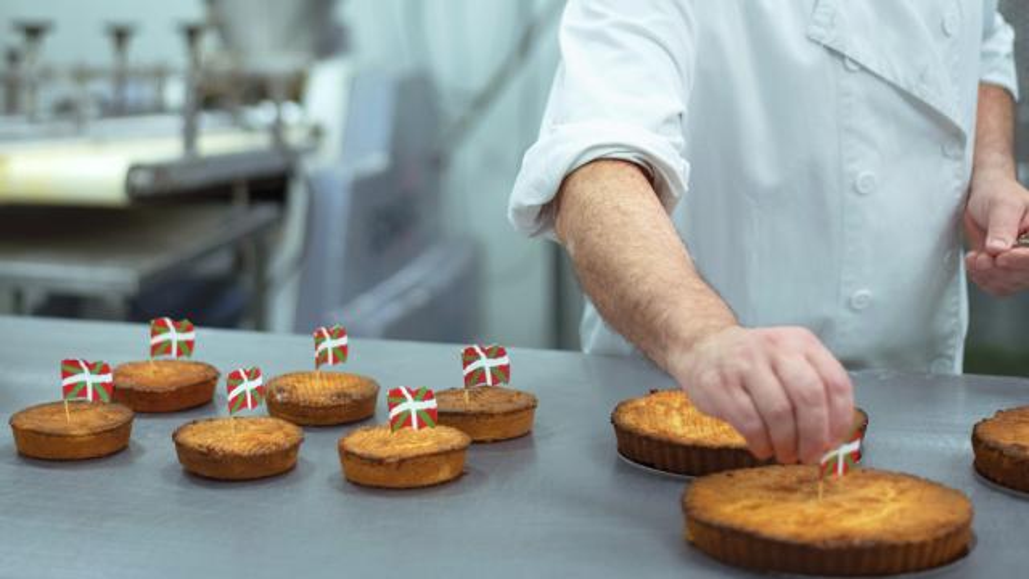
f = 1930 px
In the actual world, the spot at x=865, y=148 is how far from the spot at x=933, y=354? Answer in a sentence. The direct distance between the spot at x=865, y=148 and the spot at x=933, y=354 works out to 0.25 m.
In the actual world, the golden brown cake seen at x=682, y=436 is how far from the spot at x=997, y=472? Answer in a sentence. The direct distance between the golden brown cake seen at x=682, y=436 and the spot at x=997, y=472 works out to 0.25 m.
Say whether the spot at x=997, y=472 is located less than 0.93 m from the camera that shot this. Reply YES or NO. NO
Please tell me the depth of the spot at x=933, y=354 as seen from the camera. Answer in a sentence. From where the picture was taken, the spot at x=933, y=354 is about 2.03 m away.
